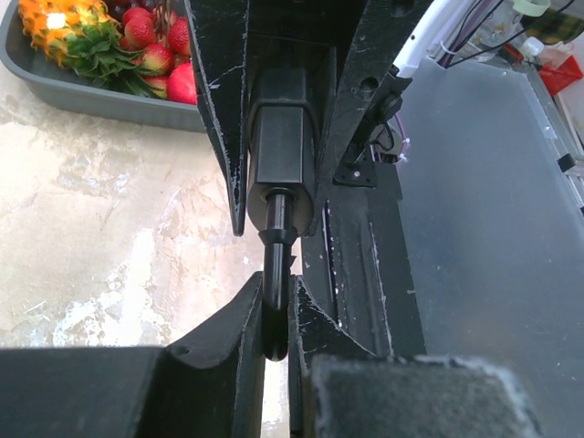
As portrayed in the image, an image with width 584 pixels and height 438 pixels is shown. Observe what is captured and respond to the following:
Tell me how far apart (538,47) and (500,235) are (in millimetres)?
648

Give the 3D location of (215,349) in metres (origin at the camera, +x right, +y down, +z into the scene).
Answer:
(-0.017, 0.026, 0.074)

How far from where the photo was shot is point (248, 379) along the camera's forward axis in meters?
0.089

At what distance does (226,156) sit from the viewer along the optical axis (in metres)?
0.152

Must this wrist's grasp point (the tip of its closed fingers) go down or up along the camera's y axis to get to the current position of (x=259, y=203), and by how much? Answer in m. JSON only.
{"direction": "up", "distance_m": 0.031}

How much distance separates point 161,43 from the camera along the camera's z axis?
481 millimetres

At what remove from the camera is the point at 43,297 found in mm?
349

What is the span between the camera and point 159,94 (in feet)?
1.515

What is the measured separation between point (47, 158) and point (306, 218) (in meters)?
0.417

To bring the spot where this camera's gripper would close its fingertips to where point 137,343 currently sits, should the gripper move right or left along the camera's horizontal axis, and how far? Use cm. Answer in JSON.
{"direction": "left", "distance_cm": 15.3}

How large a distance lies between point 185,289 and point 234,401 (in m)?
0.344

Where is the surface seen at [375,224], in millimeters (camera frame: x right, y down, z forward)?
(110, 3, 504)

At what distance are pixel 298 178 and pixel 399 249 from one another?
407 millimetres

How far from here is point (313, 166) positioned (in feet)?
0.421

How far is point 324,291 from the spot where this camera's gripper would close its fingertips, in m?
0.303

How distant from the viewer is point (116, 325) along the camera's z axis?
35.6 centimetres

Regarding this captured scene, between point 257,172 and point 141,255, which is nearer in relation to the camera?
point 257,172

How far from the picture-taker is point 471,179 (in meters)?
0.610

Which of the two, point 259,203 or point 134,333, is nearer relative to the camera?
point 259,203

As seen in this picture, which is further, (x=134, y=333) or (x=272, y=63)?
(x=134, y=333)

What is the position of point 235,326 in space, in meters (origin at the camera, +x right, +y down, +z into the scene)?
(-0.015, 0.026, 0.089)

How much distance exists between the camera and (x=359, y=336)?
421mm

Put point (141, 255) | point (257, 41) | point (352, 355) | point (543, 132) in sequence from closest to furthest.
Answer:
point (352, 355), point (257, 41), point (141, 255), point (543, 132)

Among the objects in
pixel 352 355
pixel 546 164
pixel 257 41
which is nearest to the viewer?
pixel 352 355

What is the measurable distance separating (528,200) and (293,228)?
0.657 metres

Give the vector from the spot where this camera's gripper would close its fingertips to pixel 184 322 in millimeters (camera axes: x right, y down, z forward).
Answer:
(-112, 83, 229)

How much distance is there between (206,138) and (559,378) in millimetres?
580
